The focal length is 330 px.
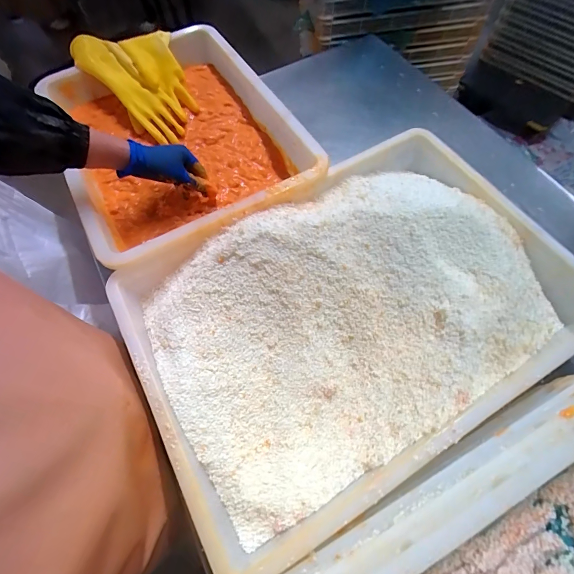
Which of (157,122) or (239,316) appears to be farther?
(157,122)

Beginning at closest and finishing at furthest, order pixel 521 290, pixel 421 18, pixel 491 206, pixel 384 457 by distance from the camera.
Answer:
pixel 384 457 → pixel 521 290 → pixel 491 206 → pixel 421 18

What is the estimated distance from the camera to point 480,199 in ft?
1.71

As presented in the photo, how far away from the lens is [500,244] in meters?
0.46

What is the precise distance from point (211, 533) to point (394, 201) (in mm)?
480

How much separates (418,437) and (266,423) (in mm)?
196

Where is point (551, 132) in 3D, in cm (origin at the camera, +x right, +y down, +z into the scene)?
(149.2, -87.5, 183.9)

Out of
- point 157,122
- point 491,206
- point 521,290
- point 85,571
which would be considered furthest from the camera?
point 157,122

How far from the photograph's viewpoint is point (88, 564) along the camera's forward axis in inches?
11.08

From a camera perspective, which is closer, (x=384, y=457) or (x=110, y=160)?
(x=384, y=457)

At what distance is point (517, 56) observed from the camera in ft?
5.46

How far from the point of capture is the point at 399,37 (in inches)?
43.68

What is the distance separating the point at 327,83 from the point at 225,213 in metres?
0.73

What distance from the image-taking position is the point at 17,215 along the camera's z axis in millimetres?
644

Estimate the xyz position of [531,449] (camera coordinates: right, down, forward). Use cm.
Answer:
(22.7, 15.1, 30.2)

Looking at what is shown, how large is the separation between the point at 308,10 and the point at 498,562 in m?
1.69

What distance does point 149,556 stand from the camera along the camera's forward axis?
0.39m

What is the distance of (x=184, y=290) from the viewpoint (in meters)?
0.46

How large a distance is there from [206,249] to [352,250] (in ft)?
0.71

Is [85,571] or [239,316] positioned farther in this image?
[239,316]

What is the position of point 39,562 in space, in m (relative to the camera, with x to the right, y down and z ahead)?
(-0.171, 0.190, 0.225)

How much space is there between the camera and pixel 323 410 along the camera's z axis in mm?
459

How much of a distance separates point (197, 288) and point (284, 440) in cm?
23.8
